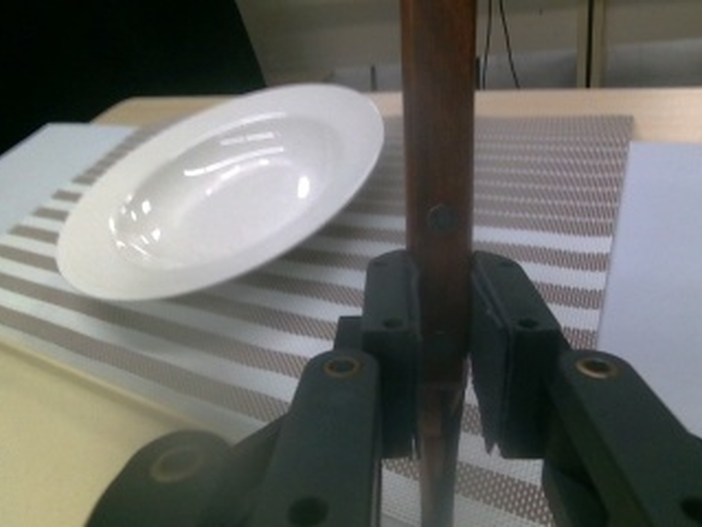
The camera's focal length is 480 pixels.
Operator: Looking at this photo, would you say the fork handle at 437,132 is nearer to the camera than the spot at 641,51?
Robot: yes
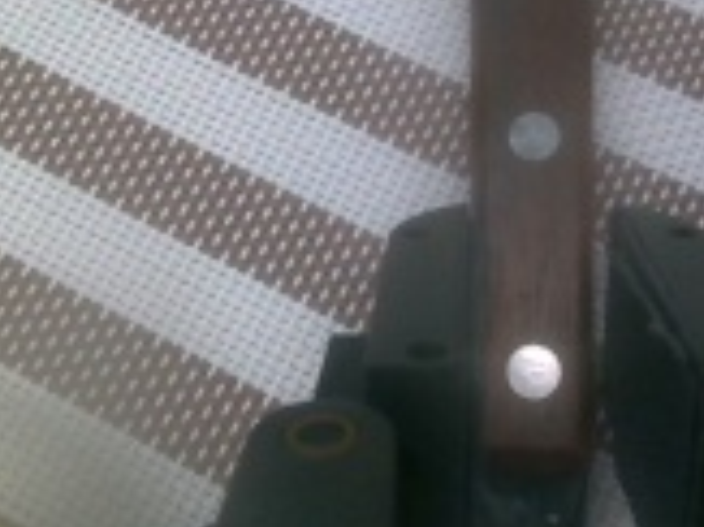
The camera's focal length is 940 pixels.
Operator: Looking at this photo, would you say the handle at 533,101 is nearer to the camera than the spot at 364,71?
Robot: yes
